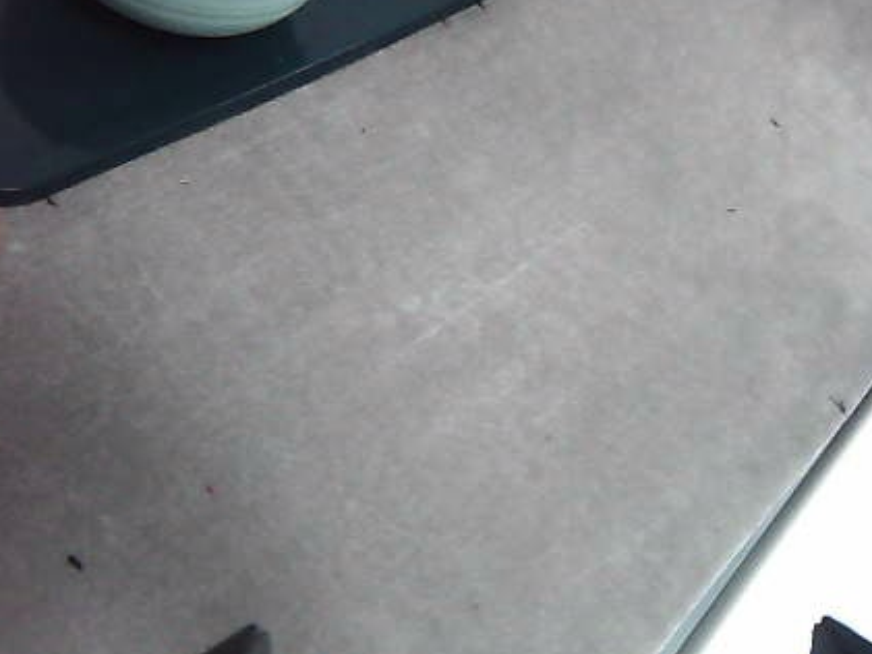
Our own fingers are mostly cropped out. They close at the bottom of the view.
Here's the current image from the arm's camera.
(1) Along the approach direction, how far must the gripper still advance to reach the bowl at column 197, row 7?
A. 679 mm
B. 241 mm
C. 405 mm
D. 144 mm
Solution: B. 241 mm
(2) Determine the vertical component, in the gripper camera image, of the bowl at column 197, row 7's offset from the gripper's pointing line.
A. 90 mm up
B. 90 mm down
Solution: A. 90 mm up
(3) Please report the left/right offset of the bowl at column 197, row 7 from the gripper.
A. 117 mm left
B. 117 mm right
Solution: A. 117 mm left
